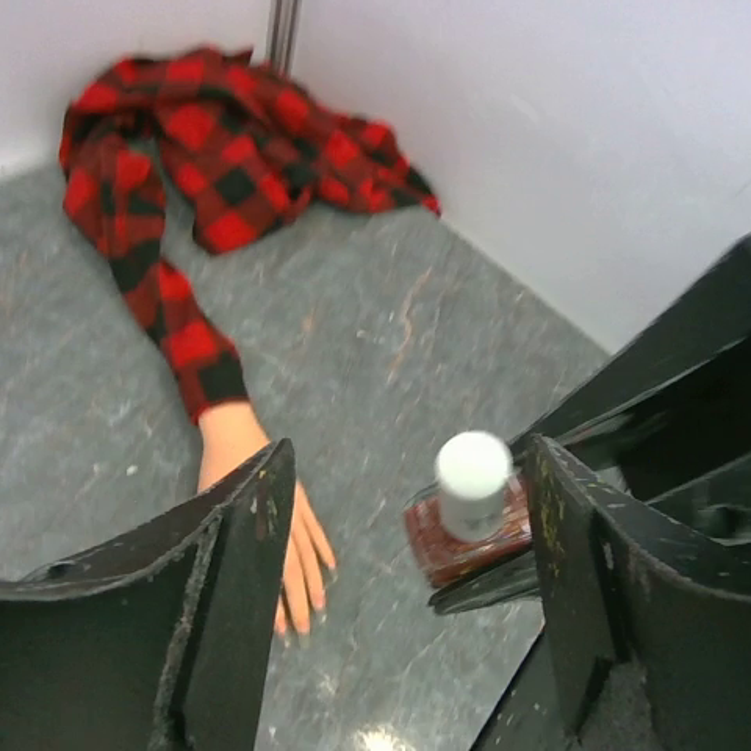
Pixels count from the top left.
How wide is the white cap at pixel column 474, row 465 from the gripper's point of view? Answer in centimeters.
1.6 centimeters.
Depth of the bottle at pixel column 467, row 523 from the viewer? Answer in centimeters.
14.2 centimeters.
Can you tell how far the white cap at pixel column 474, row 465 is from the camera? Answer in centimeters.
13.1 centimeters.
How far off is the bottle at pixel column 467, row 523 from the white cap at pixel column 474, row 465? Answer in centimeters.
1.9 centimeters.
